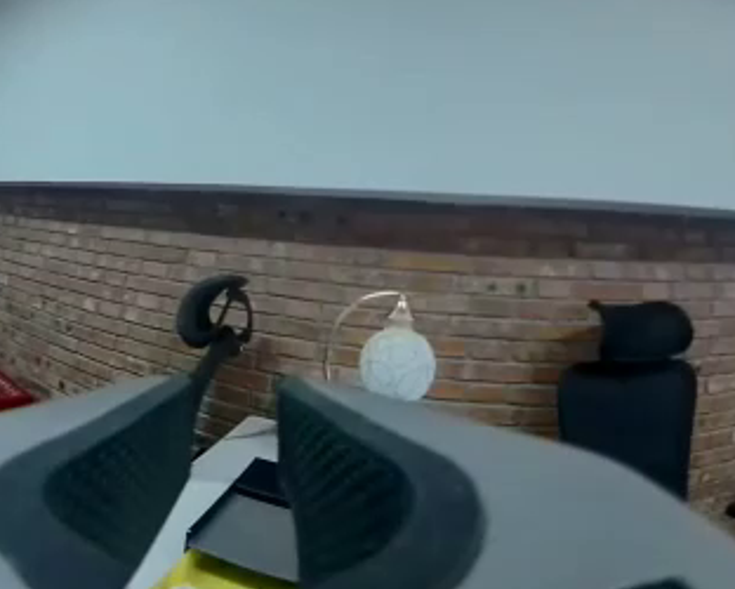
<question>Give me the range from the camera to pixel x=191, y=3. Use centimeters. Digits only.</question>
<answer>95.5</answer>
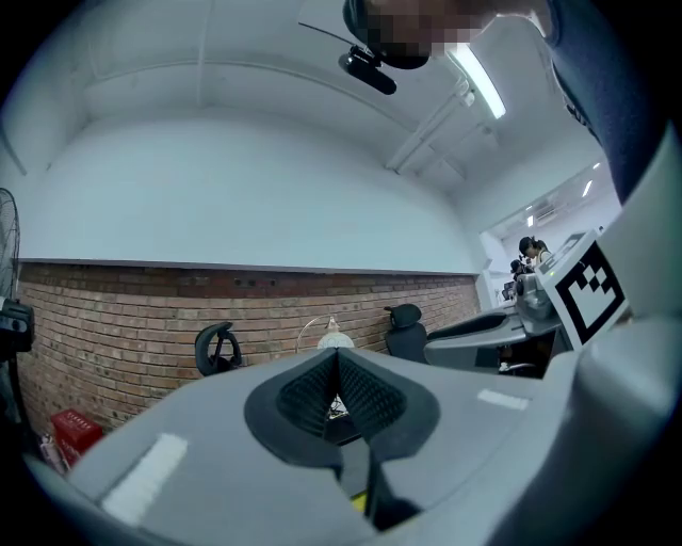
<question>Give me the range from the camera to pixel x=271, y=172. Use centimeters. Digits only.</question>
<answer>87.3</answer>
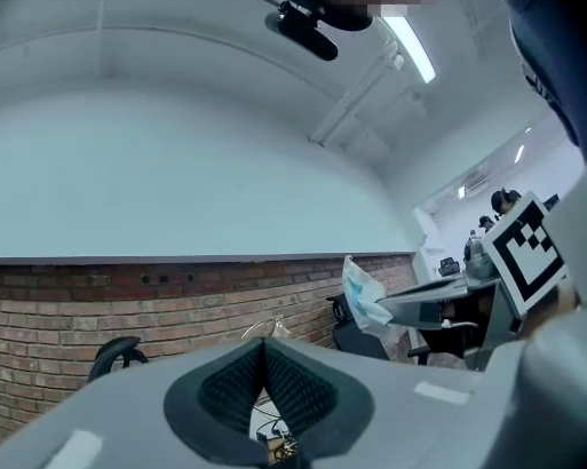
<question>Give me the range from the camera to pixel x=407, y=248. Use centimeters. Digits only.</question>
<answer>213.3</answer>
